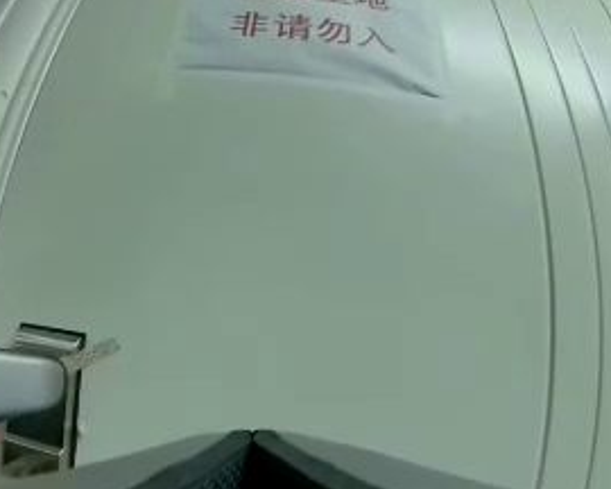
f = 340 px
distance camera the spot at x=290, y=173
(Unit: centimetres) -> Roughly 31.8cm from the viewpoint.
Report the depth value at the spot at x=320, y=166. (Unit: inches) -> 12.7in or so.
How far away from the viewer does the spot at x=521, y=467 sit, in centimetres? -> Depth: 27.2cm.
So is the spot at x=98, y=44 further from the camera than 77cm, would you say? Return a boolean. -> false
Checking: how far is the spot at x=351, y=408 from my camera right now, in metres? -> The camera is 0.269m from the spot at x=351, y=408.
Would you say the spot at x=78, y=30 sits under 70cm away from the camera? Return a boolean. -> true
